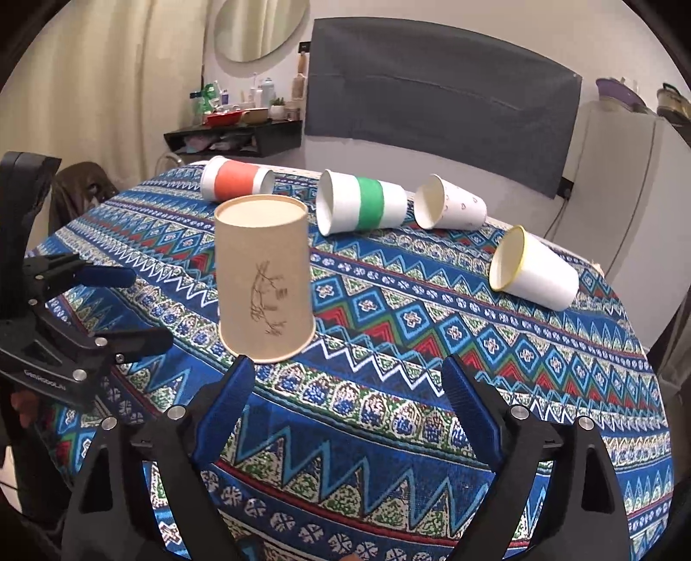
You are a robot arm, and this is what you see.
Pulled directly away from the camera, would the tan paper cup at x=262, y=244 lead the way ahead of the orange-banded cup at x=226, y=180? no
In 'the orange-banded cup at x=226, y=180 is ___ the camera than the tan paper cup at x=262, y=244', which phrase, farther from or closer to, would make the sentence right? farther from
